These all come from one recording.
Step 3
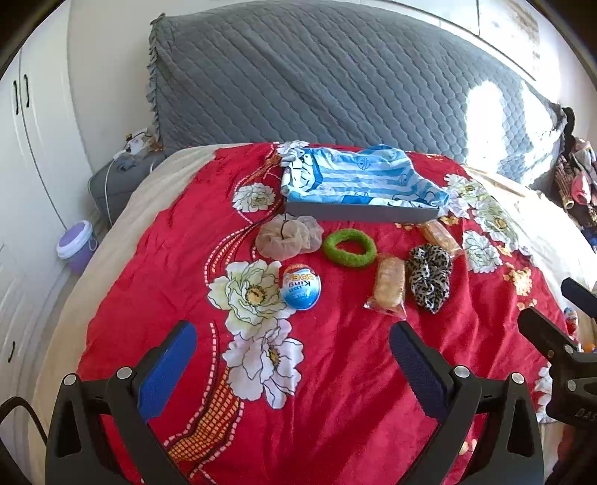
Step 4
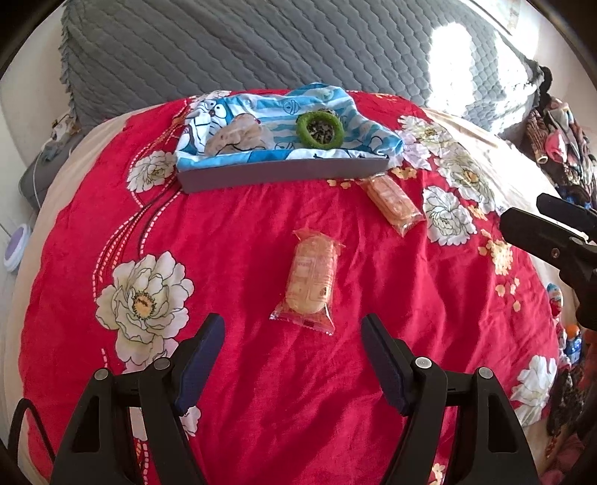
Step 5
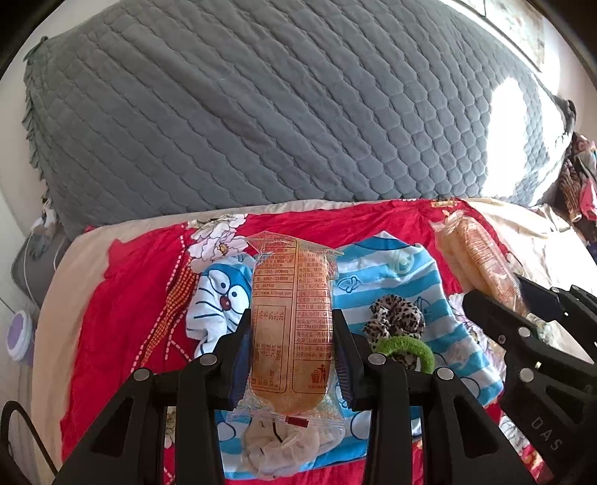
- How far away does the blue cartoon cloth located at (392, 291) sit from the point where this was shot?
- about 28.5 centimetres
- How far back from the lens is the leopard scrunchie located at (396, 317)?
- about 25.2 centimetres
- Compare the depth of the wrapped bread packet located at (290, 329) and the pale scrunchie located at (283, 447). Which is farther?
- the pale scrunchie
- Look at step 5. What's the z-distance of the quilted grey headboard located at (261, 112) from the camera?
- about 36.5 centimetres
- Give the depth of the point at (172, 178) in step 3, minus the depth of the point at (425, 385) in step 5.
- 50.0 centimetres
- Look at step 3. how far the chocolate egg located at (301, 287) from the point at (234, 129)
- about 78.8 centimetres
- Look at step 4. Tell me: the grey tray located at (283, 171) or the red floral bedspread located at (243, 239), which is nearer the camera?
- the red floral bedspread
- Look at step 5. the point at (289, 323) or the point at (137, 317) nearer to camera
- the point at (289, 323)
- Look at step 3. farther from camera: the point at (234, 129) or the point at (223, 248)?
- the point at (234, 129)
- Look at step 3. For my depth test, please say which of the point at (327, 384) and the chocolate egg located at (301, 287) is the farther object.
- the chocolate egg located at (301, 287)
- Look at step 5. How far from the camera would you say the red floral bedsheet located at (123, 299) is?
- about 28.2 centimetres
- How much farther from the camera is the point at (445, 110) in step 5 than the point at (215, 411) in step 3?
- 19.1 centimetres
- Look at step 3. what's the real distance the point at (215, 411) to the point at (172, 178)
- about 59.4 centimetres
